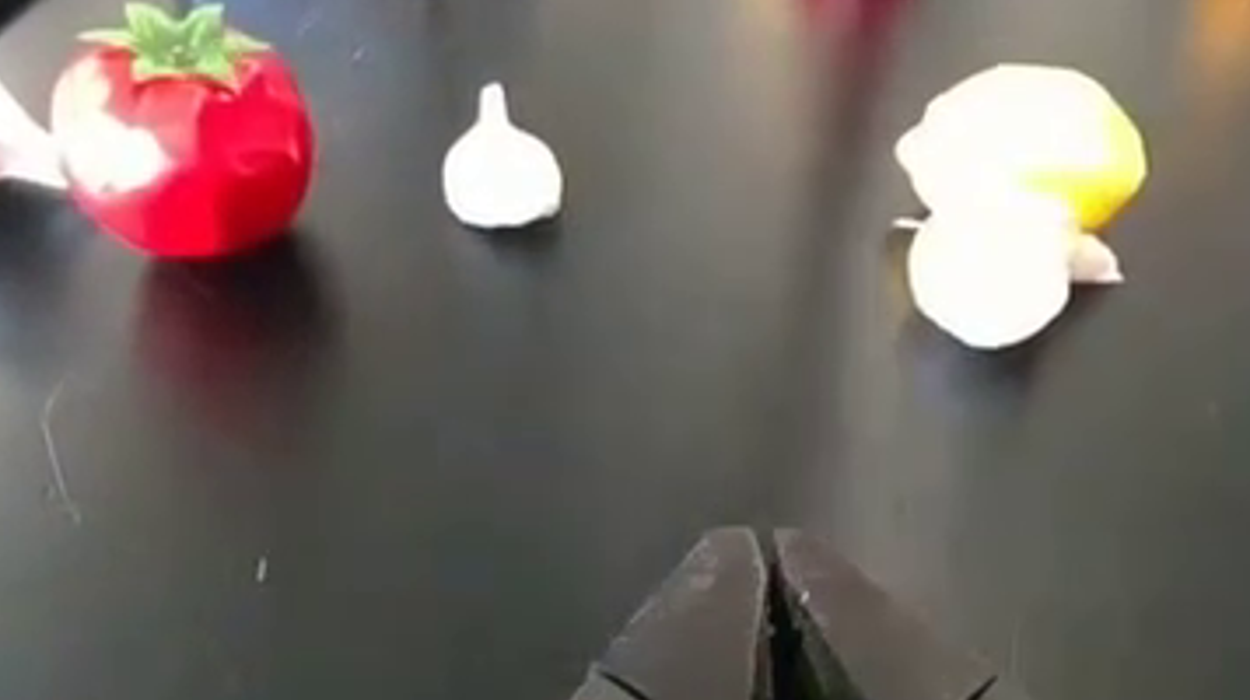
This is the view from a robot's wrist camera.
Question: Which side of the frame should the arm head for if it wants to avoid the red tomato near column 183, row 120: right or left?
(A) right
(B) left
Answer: (A)

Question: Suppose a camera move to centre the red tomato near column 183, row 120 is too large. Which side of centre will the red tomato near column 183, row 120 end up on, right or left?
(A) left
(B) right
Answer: (B)

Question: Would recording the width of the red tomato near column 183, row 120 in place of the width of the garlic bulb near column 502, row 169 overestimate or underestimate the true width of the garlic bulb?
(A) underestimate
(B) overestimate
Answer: (B)

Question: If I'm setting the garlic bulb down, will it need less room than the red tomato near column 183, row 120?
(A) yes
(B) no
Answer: (A)

